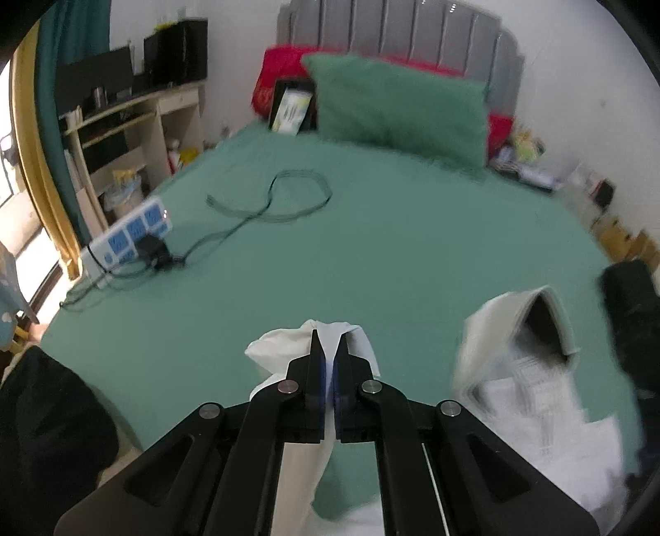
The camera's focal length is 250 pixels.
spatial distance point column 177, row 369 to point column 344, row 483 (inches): 8.5
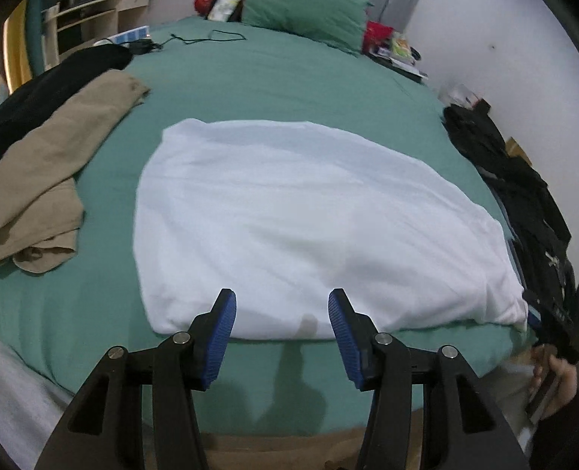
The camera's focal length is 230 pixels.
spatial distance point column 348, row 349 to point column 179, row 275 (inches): 4.6
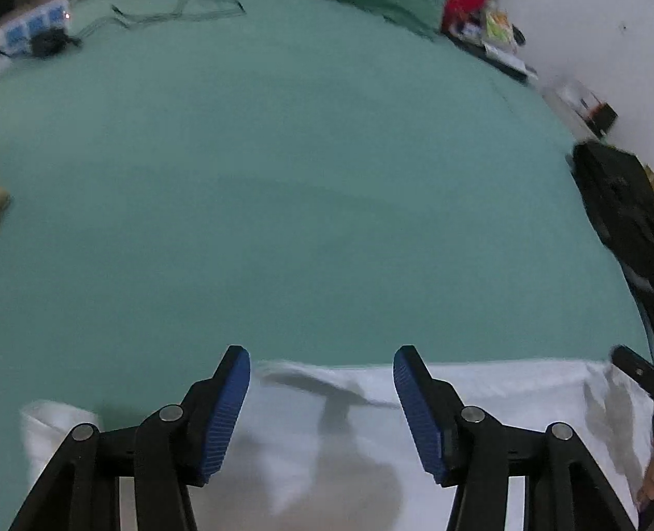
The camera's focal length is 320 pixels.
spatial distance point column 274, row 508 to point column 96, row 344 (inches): 4.6
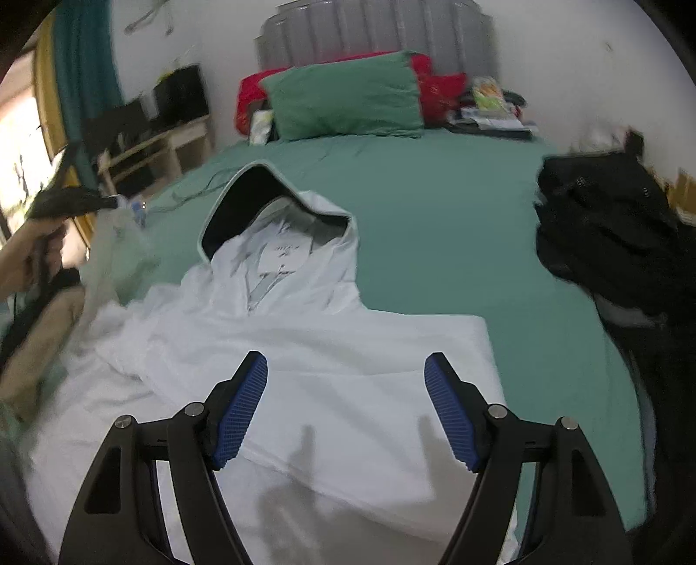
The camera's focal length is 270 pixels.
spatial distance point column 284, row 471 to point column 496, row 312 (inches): 9.0
